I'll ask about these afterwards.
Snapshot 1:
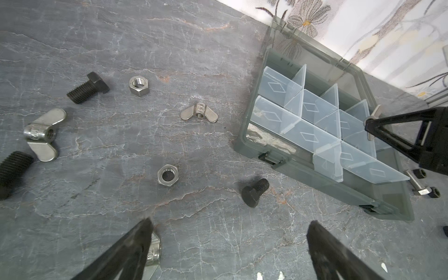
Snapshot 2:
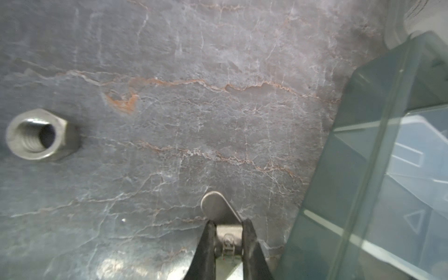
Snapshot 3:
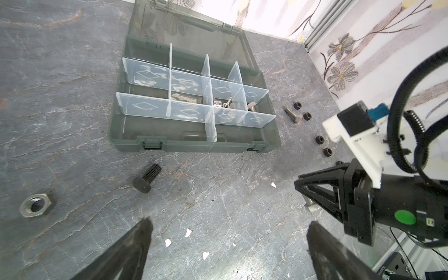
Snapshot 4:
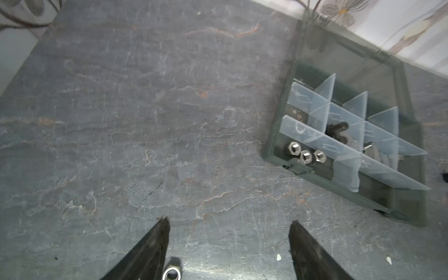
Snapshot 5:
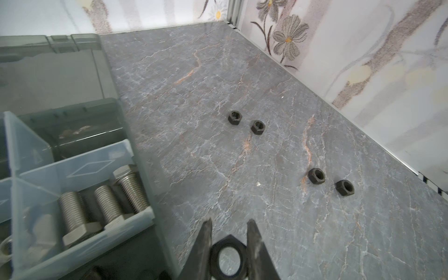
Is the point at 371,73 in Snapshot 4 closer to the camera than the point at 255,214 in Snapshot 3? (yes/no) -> No
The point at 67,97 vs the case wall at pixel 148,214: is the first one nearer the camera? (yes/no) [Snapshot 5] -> No
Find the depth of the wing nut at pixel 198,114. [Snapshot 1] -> 23.7 cm
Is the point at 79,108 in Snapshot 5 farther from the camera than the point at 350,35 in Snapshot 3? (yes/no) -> No
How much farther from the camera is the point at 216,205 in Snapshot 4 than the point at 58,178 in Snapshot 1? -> 8.7 cm
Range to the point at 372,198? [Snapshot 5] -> 25.0 cm
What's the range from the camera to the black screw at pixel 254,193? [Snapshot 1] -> 20.1 cm
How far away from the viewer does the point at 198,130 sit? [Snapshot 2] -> 11.0 cm
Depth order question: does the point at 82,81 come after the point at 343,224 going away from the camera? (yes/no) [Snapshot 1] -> No
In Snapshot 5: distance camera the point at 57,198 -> 14.3 cm
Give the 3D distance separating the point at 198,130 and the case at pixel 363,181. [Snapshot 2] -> 10.2 cm
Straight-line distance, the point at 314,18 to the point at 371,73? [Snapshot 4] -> 20.2 cm
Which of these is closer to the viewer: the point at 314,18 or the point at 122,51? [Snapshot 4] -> The point at 122,51
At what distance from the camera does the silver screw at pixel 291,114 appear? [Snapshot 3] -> 44.3 cm
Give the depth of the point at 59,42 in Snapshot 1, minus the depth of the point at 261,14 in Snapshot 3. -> -34.1 cm
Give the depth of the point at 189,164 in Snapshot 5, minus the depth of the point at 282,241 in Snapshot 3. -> -8.7 cm
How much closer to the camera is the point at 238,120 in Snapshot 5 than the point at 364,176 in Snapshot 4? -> 6.1 cm
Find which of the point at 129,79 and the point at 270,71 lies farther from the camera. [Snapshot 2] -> The point at 270,71
